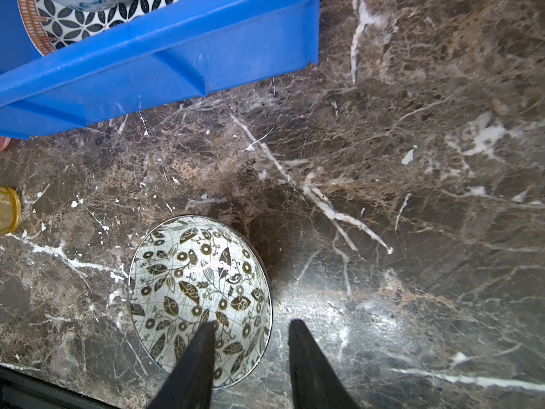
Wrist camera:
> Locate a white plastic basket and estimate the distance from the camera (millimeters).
Not in view.
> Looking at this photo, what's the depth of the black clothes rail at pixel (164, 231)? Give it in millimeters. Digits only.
Not in frame.
